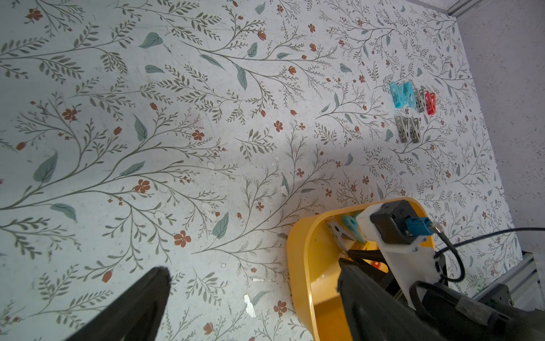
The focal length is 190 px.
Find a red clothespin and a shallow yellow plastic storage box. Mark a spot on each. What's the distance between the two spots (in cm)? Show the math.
Red clothespin: at (430, 95), depth ≈ 47.9 cm
Shallow yellow plastic storage box: at (315, 255), depth ≈ 29.6 cm
Offset in the image plane ≈ 45.4 cm
Depth offset = 47.9 − 29.6 = 18.3 cm
Straight-line distance = √(offset in the image plane² + depth offset²) = √(45.4² + 18.3²) = 48.9 cm
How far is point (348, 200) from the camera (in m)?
0.336
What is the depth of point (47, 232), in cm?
19.3
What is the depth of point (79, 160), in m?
0.210
